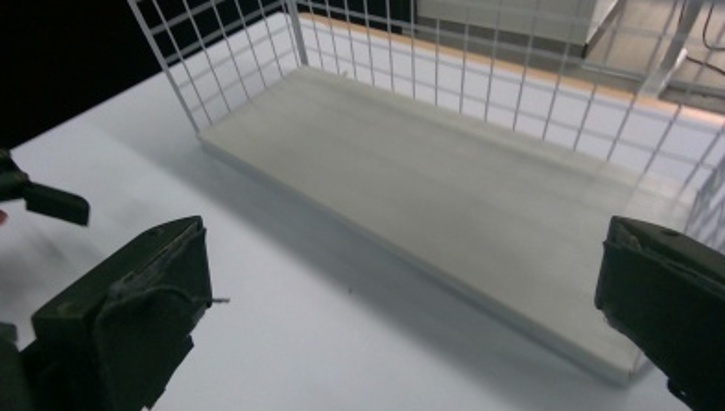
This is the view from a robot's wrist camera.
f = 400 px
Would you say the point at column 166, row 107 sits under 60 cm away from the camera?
yes
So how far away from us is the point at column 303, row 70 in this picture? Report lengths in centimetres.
45.1 cm
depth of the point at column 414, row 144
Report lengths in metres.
0.338 m
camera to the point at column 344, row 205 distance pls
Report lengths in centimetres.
30.2 cm
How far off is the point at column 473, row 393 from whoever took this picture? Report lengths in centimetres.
21.7 cm
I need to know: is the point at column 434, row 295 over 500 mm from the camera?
no
